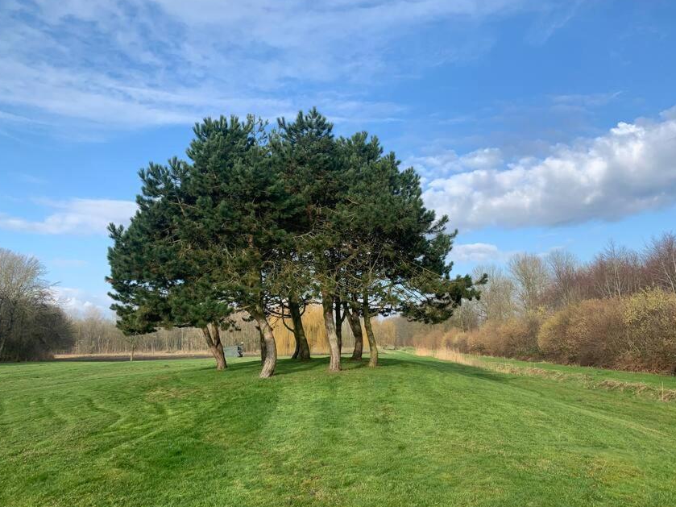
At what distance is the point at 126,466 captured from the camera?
8.35 m

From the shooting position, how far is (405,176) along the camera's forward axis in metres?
21.4

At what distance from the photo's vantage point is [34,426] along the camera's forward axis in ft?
37.5

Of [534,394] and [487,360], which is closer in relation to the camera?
[534,394]

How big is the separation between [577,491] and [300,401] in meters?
8.74

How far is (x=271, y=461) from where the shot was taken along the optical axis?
8831mm

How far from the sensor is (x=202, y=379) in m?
19.4

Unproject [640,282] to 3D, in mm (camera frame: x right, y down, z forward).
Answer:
(31877, 3036, 48923)

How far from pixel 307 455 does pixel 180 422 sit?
167 inches

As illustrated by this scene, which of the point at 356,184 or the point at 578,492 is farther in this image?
the point at 356,184

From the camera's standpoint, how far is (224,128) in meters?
19.8

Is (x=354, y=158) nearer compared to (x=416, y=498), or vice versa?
(x=416, y=498)

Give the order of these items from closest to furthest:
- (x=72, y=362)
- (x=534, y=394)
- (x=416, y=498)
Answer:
(x=416, y=498) → (x=534, y=394) → (x=72, y=362)

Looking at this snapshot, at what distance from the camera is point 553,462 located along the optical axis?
858 cm

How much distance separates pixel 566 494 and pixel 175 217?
50.8ft

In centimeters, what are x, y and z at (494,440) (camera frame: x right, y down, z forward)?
(342, 409, 1022)

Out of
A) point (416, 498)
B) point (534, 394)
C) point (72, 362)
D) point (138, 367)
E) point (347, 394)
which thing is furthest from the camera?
point (72, 362)

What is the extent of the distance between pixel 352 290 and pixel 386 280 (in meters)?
1.86

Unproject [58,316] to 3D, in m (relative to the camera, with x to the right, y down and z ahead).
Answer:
(-34.30, 7.69, 57.71)

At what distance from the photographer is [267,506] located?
21.7ft

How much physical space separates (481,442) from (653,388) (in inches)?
666

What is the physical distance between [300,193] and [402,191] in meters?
5.02

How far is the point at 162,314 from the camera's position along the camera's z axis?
61.7ft
